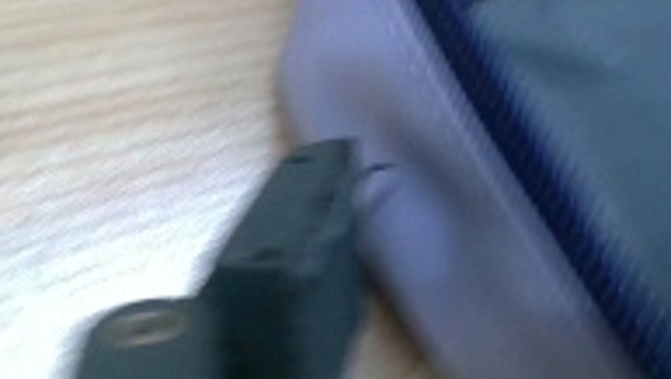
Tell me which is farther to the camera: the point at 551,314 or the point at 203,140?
the point at 203,140

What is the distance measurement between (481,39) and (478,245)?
23mm

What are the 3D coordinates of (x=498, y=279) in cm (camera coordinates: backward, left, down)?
(-8.3, -1.8, 1.0)

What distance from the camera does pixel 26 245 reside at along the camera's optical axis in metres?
0.111

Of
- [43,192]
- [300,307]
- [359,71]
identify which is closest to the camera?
[300,307]

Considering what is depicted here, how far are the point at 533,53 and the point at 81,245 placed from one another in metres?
0.076

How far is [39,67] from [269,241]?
63mm

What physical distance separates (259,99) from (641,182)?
6.5 centimetres

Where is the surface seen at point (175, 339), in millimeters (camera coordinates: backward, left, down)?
(-72, 14, 14)

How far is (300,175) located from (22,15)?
6.1 cm

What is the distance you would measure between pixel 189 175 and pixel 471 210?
0.052 meters

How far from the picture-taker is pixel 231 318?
0.074 m

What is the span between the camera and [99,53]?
0.413 ft

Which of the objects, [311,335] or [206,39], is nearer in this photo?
[311,335]

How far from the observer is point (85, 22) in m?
0.128

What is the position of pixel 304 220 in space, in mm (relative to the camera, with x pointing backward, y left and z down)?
(-80, 3, 3)

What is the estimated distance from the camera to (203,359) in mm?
69

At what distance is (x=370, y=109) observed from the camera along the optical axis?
0.094 metres

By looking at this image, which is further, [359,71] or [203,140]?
[203,140]

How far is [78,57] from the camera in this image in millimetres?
125

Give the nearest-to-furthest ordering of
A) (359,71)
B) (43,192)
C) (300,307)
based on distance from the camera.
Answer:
1. (300,307)
2. (359,71)
3. (43,192)

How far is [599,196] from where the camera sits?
113 millimetres

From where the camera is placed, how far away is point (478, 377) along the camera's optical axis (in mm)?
93
